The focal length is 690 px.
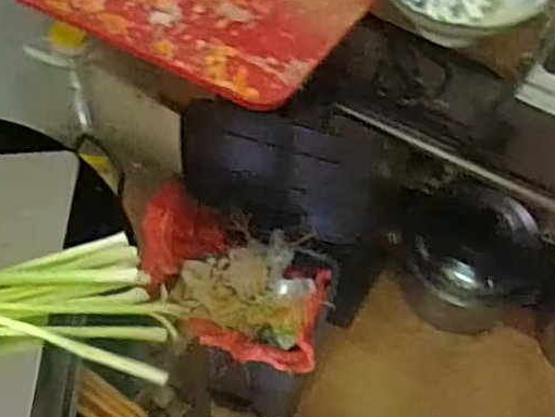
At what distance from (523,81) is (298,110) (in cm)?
39.0

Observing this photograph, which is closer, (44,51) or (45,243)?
(45,243)

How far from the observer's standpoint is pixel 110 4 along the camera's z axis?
2.658ft

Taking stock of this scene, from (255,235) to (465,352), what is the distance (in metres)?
0.634

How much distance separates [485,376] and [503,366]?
4.3 cm

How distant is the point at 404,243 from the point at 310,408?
43.6cm

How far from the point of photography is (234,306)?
3.643ft

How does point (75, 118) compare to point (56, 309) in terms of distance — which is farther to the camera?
point (75, 118)

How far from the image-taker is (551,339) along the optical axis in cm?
143.9

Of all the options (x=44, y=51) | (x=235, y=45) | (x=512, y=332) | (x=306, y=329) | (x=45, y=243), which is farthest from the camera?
(x=512, y=332)

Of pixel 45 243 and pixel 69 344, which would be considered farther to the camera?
pixel 45 243

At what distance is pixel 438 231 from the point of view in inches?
61.63

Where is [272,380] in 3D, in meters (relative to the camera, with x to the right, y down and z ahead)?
(-0.008, 0.307, 1.212)

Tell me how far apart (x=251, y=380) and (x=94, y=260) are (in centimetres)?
68.2

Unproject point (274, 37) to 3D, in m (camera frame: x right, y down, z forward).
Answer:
(-0.002, -0.190, 0.798)

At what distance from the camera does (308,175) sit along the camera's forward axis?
116.3cm

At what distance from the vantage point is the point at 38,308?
54.7cm

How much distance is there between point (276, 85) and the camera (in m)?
0.751

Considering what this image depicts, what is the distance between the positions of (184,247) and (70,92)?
1.303 feet

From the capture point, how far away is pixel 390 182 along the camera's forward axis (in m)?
1.593

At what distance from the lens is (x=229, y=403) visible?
3.957 feet

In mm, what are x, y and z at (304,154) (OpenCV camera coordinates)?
(45, -88, 1155)

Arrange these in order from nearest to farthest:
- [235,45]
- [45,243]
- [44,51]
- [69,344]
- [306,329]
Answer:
[69,344] < [45,243] < [235,45] < [306,329] < [44,51]
